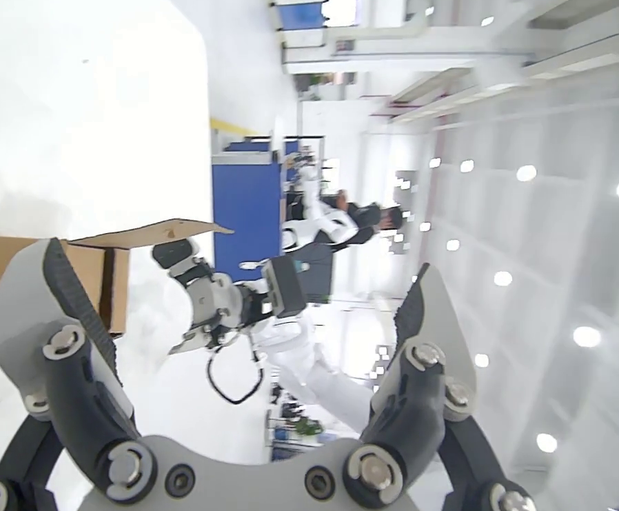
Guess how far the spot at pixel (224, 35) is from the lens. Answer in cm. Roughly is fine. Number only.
308
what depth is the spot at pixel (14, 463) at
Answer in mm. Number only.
63
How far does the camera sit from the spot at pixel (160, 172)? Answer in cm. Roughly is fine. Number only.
50
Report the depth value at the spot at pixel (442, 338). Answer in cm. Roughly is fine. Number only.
10
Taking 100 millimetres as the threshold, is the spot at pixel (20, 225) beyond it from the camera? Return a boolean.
True
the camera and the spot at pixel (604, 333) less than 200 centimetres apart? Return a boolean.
False
